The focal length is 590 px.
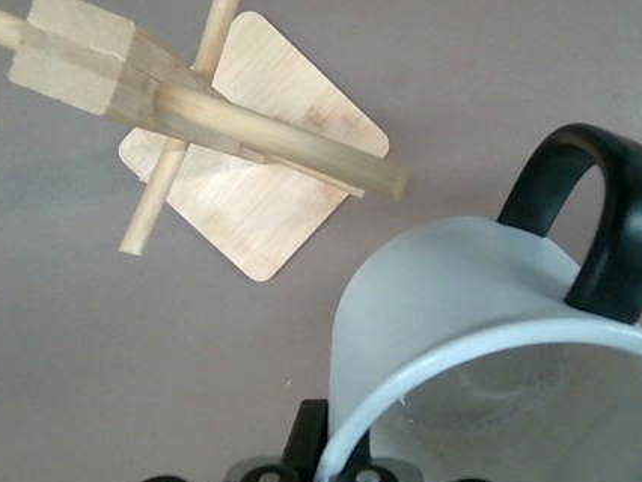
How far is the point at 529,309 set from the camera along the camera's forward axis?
106mm

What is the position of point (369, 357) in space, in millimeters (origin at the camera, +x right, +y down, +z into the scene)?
(10, 24, 121)

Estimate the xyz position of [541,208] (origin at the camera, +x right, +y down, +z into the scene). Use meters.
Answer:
(0.056, -0.008, 0.144)

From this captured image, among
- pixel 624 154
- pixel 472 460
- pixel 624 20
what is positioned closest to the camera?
pixel 624 154

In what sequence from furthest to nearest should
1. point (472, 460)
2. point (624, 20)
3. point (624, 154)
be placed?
point (624, 20)
point (472, 460)
point (624, 154)

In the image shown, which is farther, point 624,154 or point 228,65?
point 228,65

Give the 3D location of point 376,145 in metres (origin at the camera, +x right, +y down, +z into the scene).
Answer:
(0.045, -0.078, 0.473)

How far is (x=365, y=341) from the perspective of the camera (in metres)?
0.129

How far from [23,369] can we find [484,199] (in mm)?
409

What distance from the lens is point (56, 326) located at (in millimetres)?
500

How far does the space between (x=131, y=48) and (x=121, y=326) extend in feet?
1.268

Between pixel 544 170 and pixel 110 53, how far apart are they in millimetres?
111

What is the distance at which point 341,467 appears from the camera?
118 mm

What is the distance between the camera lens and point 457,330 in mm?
105

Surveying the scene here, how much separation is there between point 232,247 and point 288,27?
0.184 metres

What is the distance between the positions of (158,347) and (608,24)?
1.517 feet

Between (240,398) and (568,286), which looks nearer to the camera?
(568,286)

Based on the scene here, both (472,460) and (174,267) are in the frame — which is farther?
(174,267)

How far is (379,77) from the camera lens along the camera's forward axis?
1.559 feet

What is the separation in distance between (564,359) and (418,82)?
343mm

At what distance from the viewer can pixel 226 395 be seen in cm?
50.1

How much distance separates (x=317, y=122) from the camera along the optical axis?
0.472 metres

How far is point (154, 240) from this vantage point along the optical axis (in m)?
0.492
